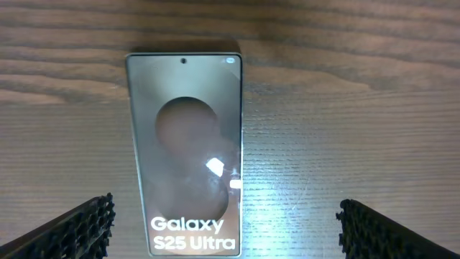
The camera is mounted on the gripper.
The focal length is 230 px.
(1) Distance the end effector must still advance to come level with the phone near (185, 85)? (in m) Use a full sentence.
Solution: The along-axis distance from the fingertips to the phone near (185, 85) works out to 0.080 metres.
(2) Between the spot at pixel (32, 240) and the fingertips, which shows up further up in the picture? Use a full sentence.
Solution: In the picture, the fingertips appear further up.
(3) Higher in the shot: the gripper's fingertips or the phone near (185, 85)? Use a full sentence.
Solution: In the shot, the phone near (185, 85) appears higher than the gripper's fingertips.
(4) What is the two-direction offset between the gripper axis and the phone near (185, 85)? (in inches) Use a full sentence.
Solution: The alignment correction needed for the phone near (185, 85) in the tool frame is 1.2 inches to the left and 1.2 inches up.
